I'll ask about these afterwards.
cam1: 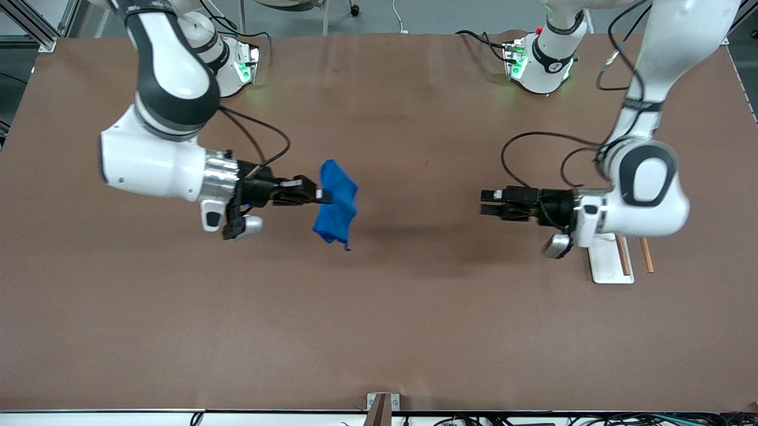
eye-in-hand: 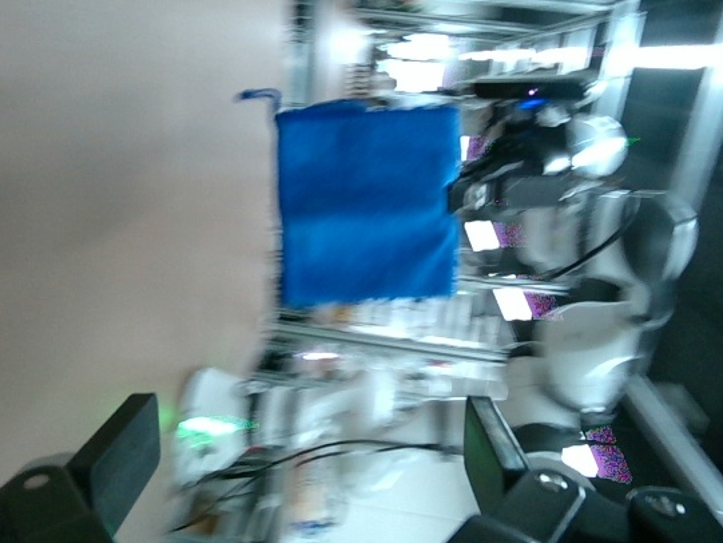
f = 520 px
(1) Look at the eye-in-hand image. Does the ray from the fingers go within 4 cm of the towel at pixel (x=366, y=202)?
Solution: no
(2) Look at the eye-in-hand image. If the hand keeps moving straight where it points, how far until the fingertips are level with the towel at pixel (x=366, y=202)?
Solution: 25.9 cm
